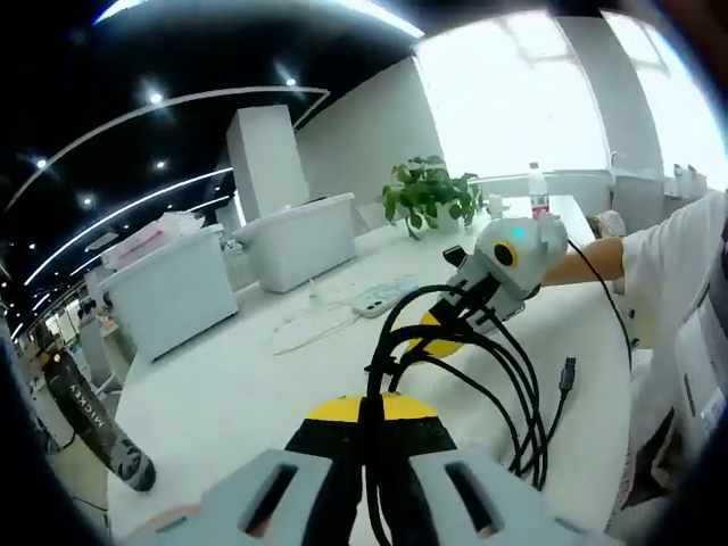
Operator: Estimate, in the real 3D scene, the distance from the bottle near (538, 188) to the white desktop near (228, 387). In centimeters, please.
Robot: Straight line: 90.2cm.
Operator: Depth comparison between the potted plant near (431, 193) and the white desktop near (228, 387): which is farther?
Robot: That would be the potted plant.
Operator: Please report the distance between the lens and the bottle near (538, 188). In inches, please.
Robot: I'd estimate 21.9in.
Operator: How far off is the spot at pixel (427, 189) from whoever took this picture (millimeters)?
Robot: About 844mm from the camera.
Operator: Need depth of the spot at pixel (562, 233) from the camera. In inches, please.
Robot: The camera is 6.6in from the spot at pixel (562, 233).
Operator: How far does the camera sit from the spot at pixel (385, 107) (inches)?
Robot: Its depth is about 99.6in.
